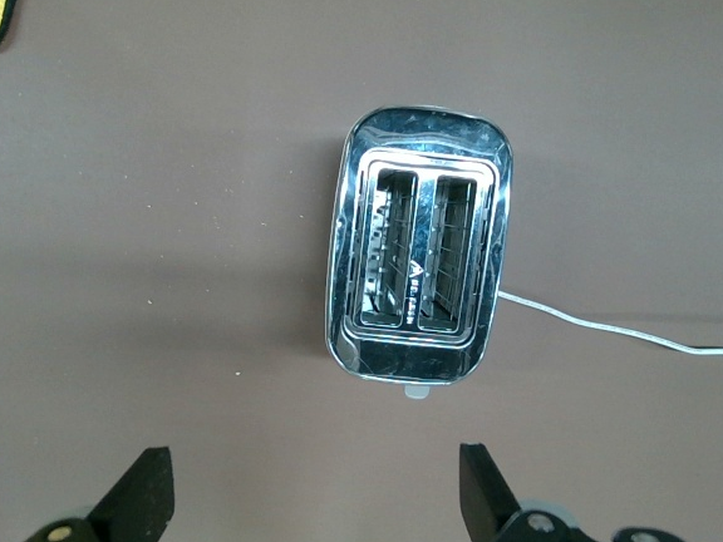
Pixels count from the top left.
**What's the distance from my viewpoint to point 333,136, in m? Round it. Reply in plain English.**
The distance between the lens and point 333,136 is 0.59 m.

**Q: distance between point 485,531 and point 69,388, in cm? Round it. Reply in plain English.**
Measured point to point, point 485,531 and point 69,388 are 64 cm apart.

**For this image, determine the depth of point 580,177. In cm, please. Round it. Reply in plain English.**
The range from the camera to point 580,177 is 61 cm.

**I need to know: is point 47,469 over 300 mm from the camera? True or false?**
True

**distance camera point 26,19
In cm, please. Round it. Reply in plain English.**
Seen from the camera, point 26,19 lies at a depth of 55 cm.

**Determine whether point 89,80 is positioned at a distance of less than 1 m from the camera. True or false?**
True

